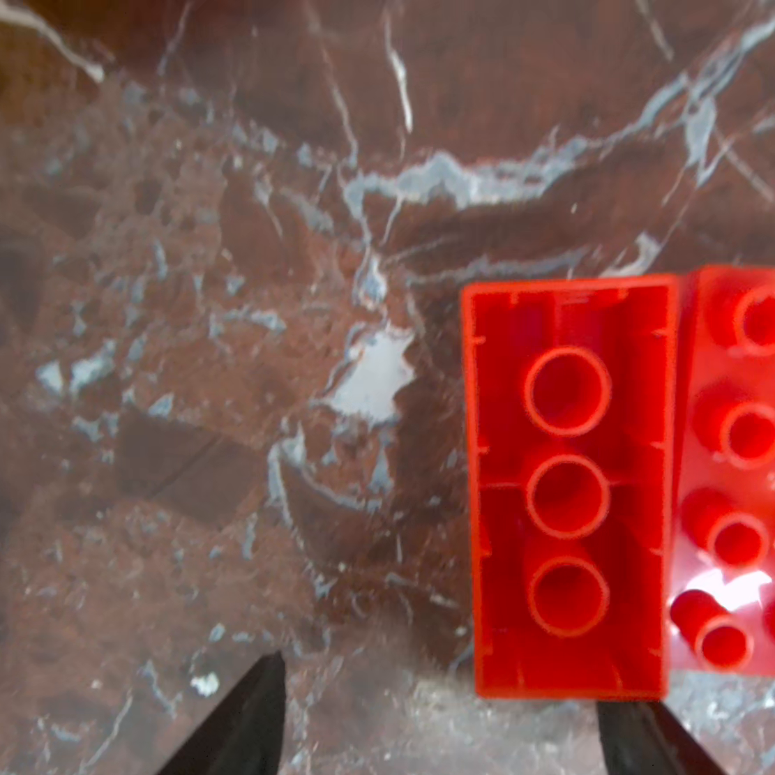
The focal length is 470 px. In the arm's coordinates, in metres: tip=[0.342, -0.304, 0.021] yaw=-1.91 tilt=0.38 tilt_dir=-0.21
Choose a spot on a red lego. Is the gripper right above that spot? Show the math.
Red lego: at (569, 347)
Where the gripper would land: (441, 654)
Error right in the image: about 0.021 m
Error up in the image: about 0.061 m
Image right, in the arm's axes = (cos(yaw), sin(yaw)) = (cos(-1.91), sin(-1.91)) = (-0.333, -0.943)
Image up, in the arm's axes = (-sin(yaw), cos(yaw)) = (0.943, -0.333)
Move = error right * image right + error up * image up = 0.021 * (-0.333, -0.943) + 0.061 * (0.943, -0.333) = (0.051, -0.040) m
Target = tip + move = (0.342, -0.304) + (0.051, -0.040) = (0.393, -0.344) m
Length of the move = sqrt(0.051^2 + (-0.040)^2) = 0.065 m
Lined up (within 0.02 m)? 0.065 >= 0.02, so no
